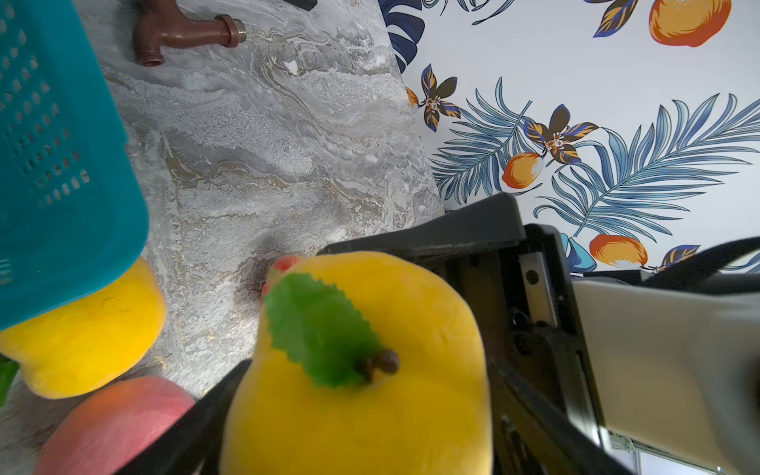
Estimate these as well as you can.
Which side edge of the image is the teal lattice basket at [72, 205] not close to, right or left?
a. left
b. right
b.
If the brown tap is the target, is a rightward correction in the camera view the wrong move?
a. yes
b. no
a.
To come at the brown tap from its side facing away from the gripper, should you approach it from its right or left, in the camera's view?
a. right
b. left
b.
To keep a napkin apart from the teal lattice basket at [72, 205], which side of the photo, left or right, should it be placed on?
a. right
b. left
a.
